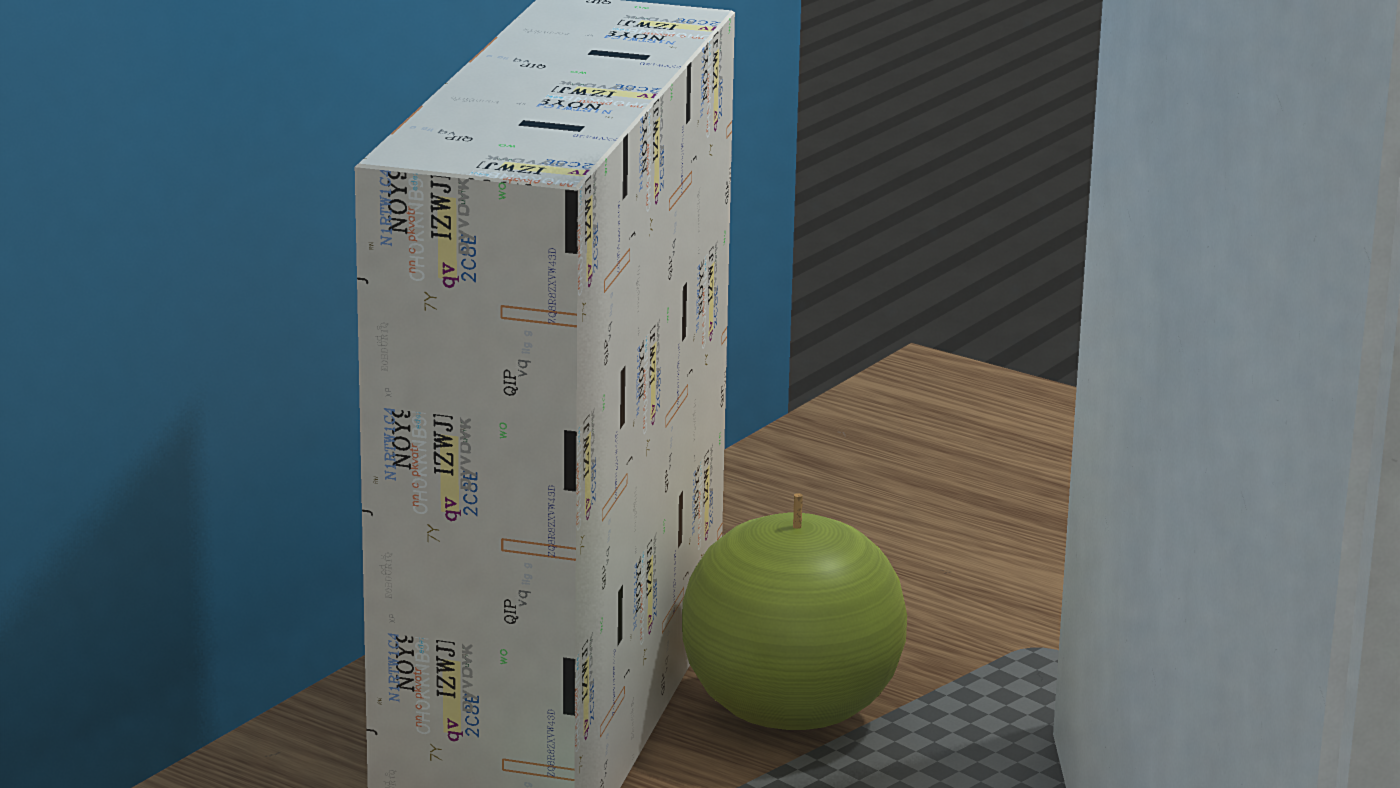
(1) Work out how far the spot at pixel (520, 77) is from the camera's viewpoint.
[a] 36.9 in
[b] 17.2 in
[c] 8.1 in
[d] 78.8 in
Solution: [a]
(2) Estimate the distance that separates the spot at pixel (463, 214) and the spot at pixel (532, 526).
[a] 3.4 in
[b] 2.1 in
Solution: [a]
(3) What distance is the spot at pixel (377, 619) from the camera at?
[a] 36.1 in
[b] 22.6 in
Solution: [a]
(4) Report the depth value at the spot at pixel (532, 526).
[a] 23.1 in
[b] 35.2 in
[c] 15.1 in
[d] 9.9 in
Solution: [b]
